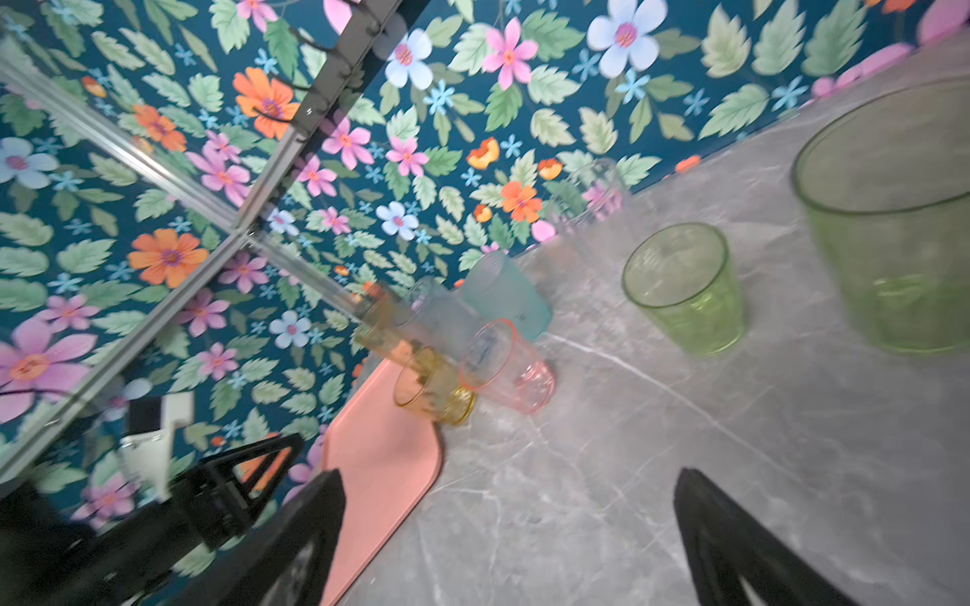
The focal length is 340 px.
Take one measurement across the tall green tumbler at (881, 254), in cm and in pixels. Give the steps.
Real span ~ 15.0 cm
Endpoints: (881, 97), (881, 347)
Span in pixels = 347 - 97 = 250 px
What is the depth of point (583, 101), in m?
0.477
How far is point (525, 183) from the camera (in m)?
0.584
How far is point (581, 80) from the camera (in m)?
0.459
